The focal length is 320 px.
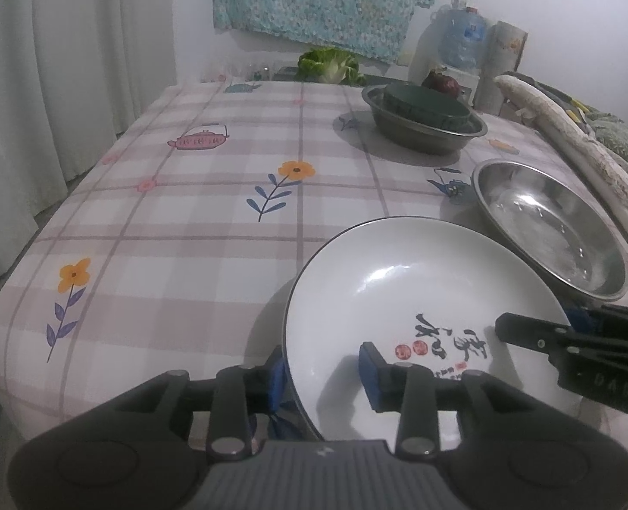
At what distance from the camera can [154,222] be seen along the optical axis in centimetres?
24.4

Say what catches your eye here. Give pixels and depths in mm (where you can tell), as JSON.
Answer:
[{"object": "green cabbage", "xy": [329, 65], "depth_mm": 661}, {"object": "water bottle", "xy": [465, 39]}, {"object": "white plate", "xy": [407, 285], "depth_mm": 205}]

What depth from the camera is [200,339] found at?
0.574 ft

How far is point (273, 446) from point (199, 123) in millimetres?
422

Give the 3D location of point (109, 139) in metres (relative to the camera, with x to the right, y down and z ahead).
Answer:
(-1.024, -0.595, 1.301)

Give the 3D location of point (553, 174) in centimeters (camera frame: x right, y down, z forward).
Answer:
(38.7, -14.0, 40.5)

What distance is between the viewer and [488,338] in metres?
0.18

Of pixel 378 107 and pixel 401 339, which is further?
pixel 378 107

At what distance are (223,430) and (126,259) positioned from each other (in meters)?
0.20

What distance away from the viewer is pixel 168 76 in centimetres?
140.9

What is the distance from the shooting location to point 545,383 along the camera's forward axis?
151mm

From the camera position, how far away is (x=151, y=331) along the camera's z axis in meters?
0.17

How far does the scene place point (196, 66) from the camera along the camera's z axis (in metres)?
1.61

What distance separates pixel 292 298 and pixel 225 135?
0.910ft

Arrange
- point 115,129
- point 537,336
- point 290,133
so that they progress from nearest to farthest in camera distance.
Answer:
1. point 537,336
2. point 290,133
3. point 115,129

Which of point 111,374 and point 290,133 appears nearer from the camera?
point 111,374

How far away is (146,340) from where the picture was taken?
0.555ft

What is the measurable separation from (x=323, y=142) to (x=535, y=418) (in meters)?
0.35
